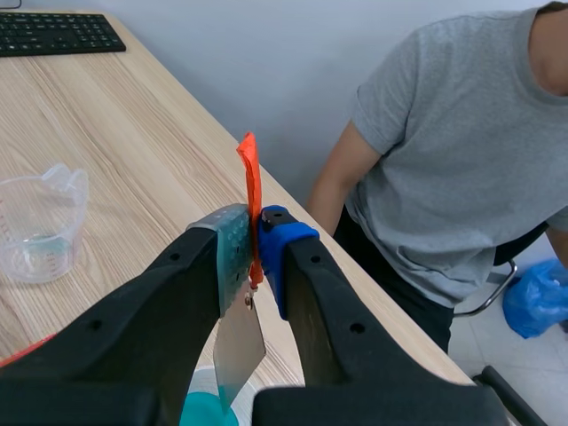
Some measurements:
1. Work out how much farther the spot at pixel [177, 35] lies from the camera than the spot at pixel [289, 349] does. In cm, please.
roughly 39.1 cm
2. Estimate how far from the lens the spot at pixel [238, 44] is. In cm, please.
roughly 83.5 cm
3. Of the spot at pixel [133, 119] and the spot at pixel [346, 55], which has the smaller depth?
the spot at pixel [133, 119]
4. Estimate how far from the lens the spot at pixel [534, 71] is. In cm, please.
roughly 52.8 cm
